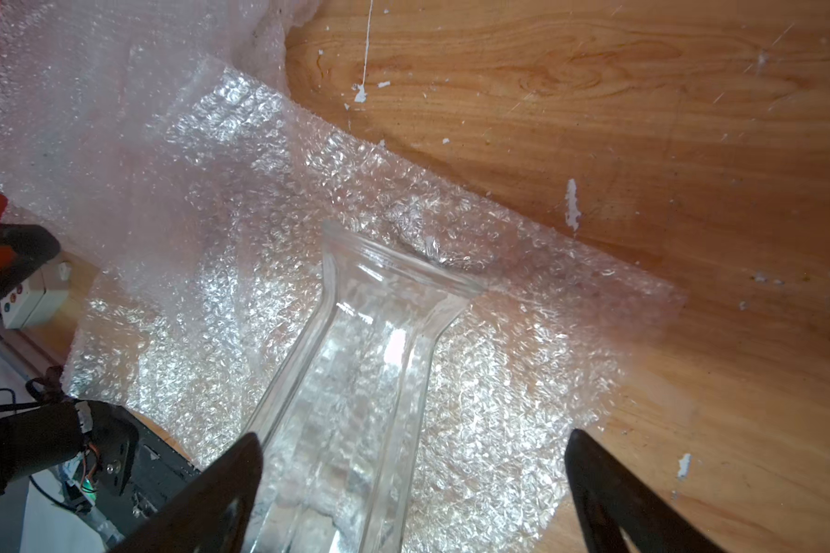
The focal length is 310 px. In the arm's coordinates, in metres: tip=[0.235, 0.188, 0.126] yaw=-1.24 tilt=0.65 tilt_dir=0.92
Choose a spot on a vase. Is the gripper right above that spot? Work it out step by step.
Vase: pixel (355, 385)
Going straight down, the gripper lands at: (487, 367)
Gap right in the image ≈ -0.099 m
Gap up in the image ≈ -0.021 m
Image right, in the arm's axes = (cos(yaw), sin(yaw)) = (cos(-1.24), sin(-1.24)) = (0.325, -0.946)
Image up, in the arm's axes = (-sin(yaw), cos(yaw)) = (0.946, 0.325)
Move = gap right × image right + gap up × image up = -0.099 × (0.325, -0.946) + (-0.021) × (0.946, 0.325) = (-0.052, 0.087) m
Goal = tip + move = (0.235, 0.188) + (-0.052, 0.087) = (0.183, 0.275) m
Distance to move = √((-0.052)² + 0.087²) = 0.101 m
Lined up (within 0.02 m)? 0.101 ≥ 0.02, so no
